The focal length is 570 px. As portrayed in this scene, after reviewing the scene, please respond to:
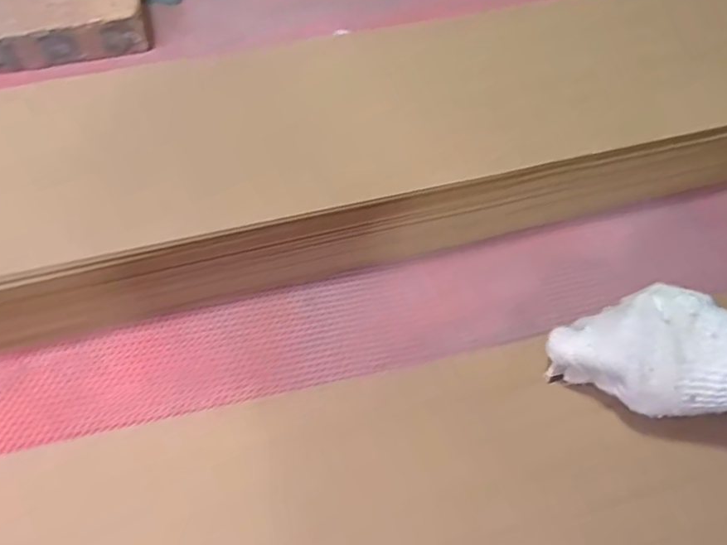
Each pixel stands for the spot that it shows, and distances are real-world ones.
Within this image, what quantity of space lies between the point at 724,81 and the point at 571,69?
0.599 feet

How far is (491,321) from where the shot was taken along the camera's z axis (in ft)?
1.612

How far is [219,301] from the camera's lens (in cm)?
48.1

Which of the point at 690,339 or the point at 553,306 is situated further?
the point at 553,306

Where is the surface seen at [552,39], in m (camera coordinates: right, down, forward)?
(0.163, -0.203, 0.523)

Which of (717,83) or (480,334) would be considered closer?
(480,334)

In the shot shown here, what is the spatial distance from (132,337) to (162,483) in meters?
0.123

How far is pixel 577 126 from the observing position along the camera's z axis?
530 mm

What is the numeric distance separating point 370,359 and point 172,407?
160 mm

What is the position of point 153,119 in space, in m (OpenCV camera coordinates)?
(-0.187, -0.134, 0.502)

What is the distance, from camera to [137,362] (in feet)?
1.466

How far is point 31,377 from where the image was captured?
431 mm

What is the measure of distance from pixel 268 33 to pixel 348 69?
8.86 inches

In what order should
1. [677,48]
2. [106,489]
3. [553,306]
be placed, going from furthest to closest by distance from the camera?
[677,48] → [553,306] → [106,489]

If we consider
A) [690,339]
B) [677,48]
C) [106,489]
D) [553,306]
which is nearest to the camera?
[690,339]

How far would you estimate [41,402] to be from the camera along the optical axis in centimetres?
42.1

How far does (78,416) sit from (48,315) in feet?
0.288

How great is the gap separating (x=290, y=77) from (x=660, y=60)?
34.9 cm

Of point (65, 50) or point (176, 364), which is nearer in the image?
point (176, 364)

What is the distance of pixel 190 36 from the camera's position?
690 mm

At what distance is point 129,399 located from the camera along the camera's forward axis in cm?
42.9

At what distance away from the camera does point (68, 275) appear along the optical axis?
446mm

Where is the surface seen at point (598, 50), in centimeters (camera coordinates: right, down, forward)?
(20.5, -19.5, 53.1)
